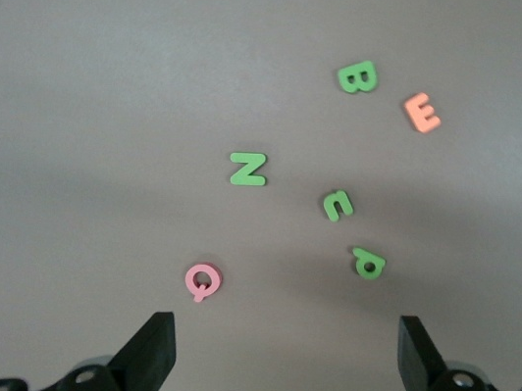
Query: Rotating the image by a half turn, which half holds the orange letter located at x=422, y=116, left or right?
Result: left
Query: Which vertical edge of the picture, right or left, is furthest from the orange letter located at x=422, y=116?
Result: left
